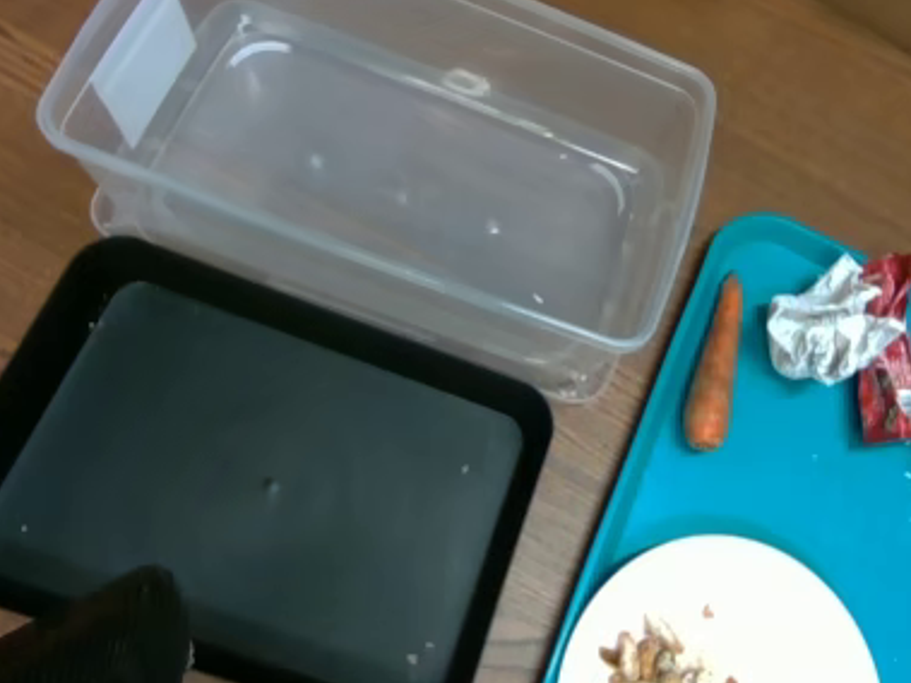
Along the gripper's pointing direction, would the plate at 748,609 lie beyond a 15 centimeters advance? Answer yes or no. yes
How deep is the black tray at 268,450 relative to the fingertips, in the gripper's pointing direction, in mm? About 285 millimeters.
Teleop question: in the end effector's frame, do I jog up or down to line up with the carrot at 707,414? In the tool frame, the vertical direction toward the carrot at 707,414 is down.
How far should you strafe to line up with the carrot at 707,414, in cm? It's 8.6 centimeters right.
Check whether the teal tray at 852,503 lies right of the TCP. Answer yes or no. yes
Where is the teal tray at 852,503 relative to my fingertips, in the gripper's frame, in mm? Move 184 millimeters right, 243 millimeters down and 329 millimeters forward.
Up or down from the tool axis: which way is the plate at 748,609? In gripper coordinates, pointing straight at the plate at 748,609 requires the gripper to move down.
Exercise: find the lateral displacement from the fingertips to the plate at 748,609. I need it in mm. 108 millimeters right, approximately.
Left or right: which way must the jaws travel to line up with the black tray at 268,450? Left, I think.
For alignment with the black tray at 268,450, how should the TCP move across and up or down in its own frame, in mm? Shift 163 millimeters left and 173 millimeters down.
